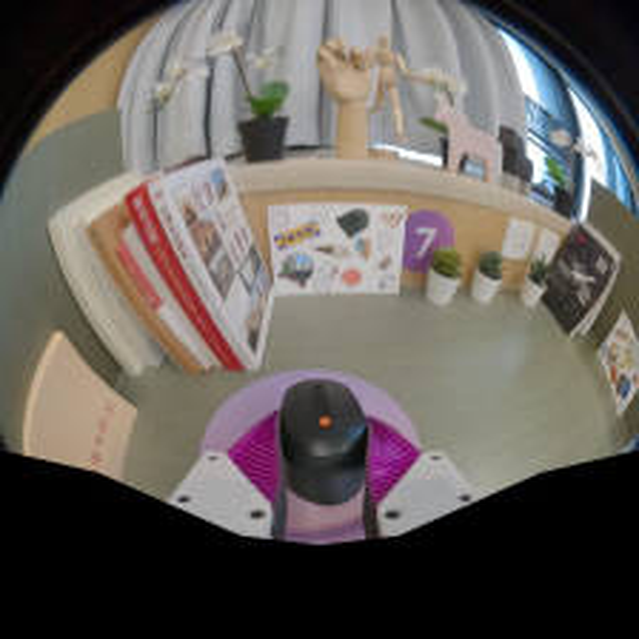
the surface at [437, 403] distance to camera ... 26.5 cm
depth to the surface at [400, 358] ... 31.9 cm
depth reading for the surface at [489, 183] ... 32.3 cm
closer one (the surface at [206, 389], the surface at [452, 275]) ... the surface at [206, 389]
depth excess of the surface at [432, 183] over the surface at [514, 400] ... 6.5 cm
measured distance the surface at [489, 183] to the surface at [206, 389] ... 56.5 cm
